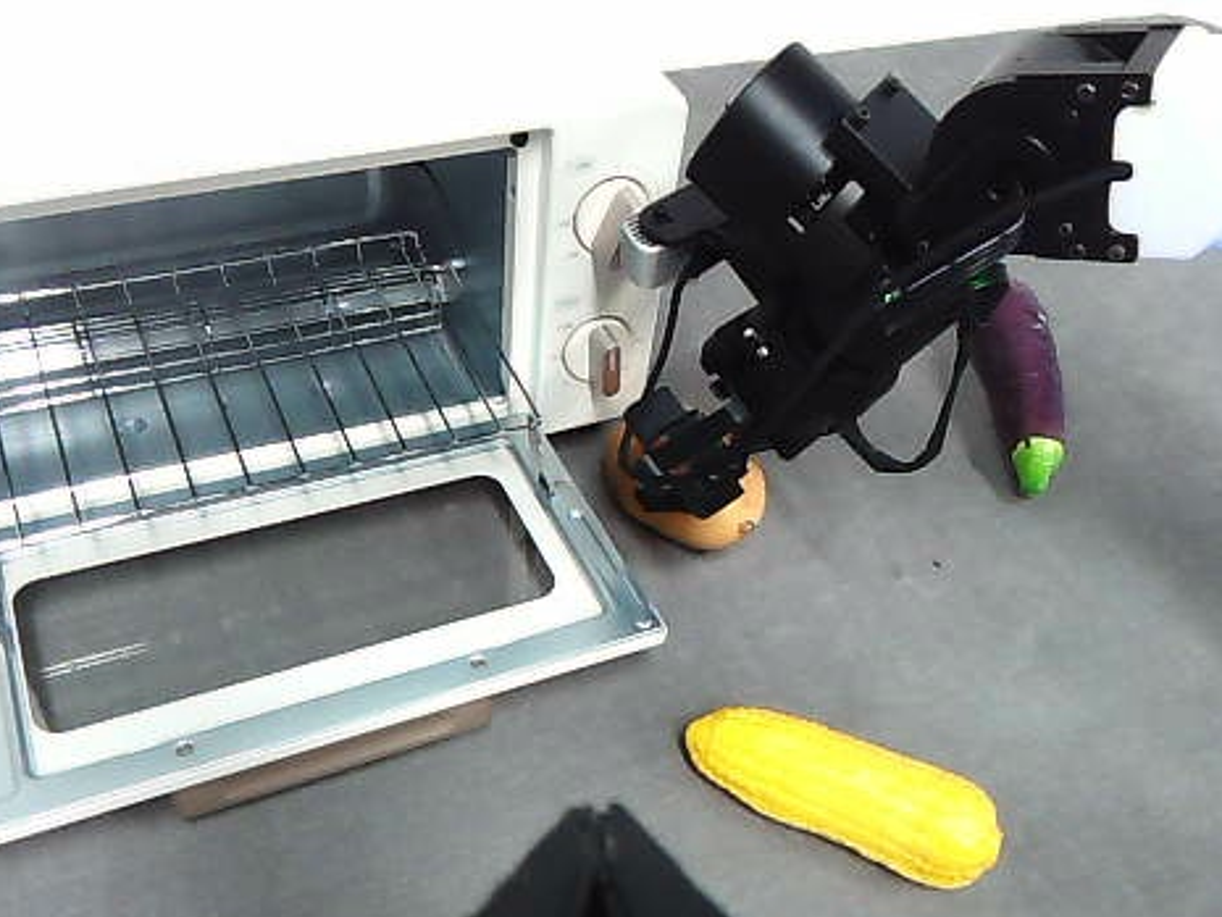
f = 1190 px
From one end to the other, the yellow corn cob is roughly 13 cm.
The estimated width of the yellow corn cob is 4 cm.
